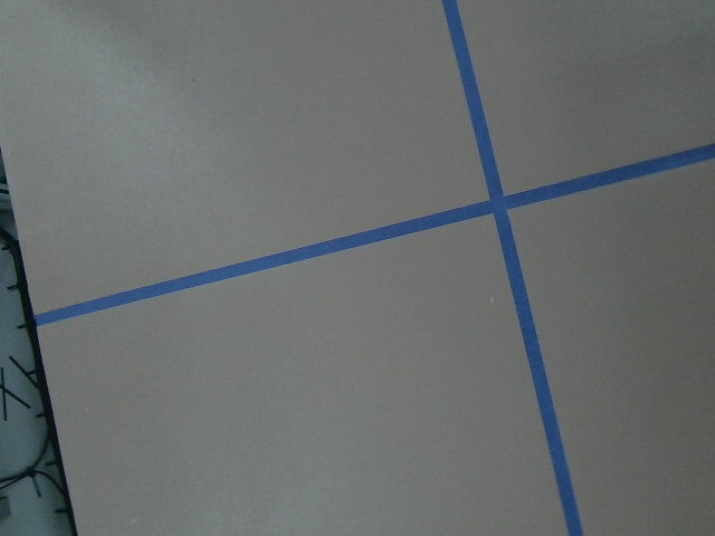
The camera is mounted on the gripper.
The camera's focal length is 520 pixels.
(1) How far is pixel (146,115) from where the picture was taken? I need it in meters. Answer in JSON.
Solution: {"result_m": 0.428}
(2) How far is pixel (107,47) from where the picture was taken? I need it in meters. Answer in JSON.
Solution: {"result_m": 0.434}
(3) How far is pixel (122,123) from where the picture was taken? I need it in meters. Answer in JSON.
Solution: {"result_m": 0.432}
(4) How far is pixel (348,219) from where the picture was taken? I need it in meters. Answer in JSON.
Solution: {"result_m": 0.399}
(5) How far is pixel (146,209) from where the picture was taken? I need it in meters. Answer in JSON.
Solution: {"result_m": 0.429}
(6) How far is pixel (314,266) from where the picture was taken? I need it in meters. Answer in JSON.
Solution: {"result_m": 0.404}
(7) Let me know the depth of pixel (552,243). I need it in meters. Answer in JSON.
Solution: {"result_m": 0.373}
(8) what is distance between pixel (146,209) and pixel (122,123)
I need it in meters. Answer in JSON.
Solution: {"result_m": 0.076}
